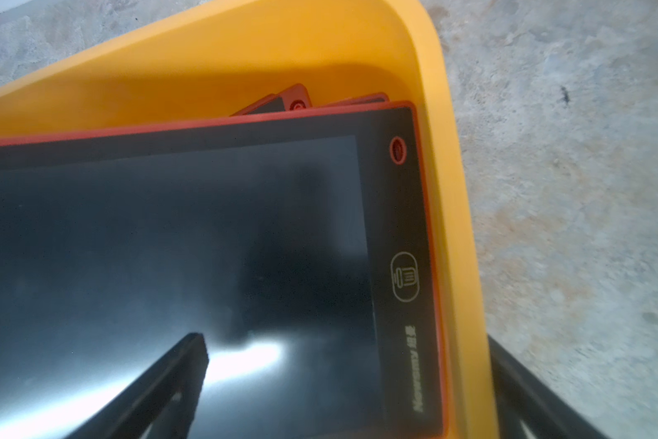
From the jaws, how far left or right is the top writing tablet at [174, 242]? Left 6.2 centimetres
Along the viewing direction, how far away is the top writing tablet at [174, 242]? About 10.3 centimetres
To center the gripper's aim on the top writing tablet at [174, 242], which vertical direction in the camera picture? Up
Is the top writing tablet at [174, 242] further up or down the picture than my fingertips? Up
